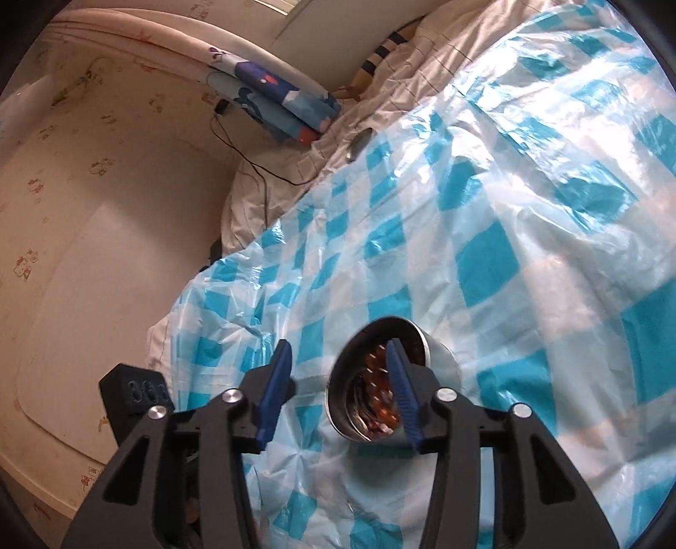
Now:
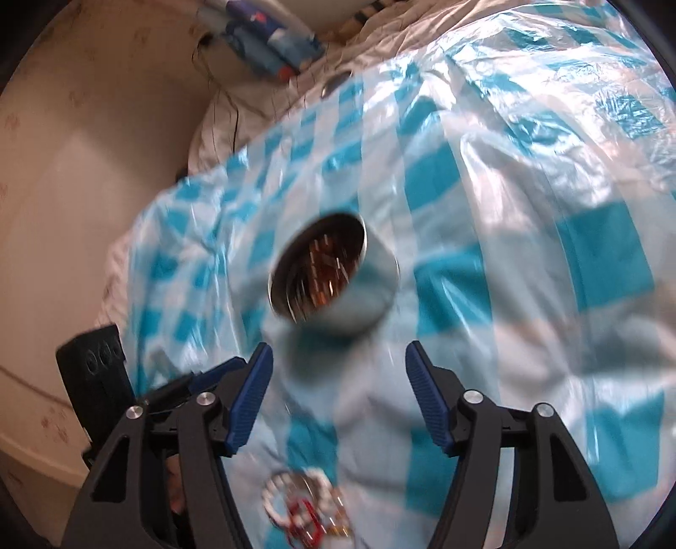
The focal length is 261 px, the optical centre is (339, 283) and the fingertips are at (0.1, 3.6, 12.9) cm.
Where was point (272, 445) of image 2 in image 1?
[335, 537]
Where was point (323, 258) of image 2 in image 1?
[381, 367]
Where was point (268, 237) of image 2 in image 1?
[315, 329]
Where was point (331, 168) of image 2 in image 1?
[374, 252]
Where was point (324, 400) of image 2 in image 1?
[389, 506]
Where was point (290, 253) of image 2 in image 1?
[343, 358]
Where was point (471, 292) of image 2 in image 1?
[537, 401]
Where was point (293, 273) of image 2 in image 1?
[349, 378]
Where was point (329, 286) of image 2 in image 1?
[388, 395]
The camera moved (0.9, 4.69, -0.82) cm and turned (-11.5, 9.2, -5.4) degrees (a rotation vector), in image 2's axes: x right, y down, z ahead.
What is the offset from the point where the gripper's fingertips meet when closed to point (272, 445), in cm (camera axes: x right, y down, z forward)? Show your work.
In image 1: (335, 537)
Lens distortion: too large to triangulate
Depth ≈ 19.5 cm
Right of the camera ≈ -6.0 cm
Down from the camera ≈ 14.5 cm
From the fingertips = (right, down, depth) − fingertips = (-6.0, 14.5, 19.5) − (0.1, 3.6, 12.9) = (-6.1, 10.9, 6.6) cm
If I closed now, would that point be between the fingertips? no
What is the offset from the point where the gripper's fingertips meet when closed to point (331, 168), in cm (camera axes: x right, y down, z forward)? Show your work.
In image 1: (374, 252)
Lens distortion: too large to triangulate
Depth ≈ 30.9 cm
Right of the camera ≈ -1.0 cm
Down from the camera ≈ -14.6 cm
From the fingertips = (right, down, depth) − fingertips = (-1.0, -14.6, 30.9) − (0.1, 3.6, 12.9) = (-1.1, -18.2, 18.0) cm
If I closed now, would that point be between the fingertips? no
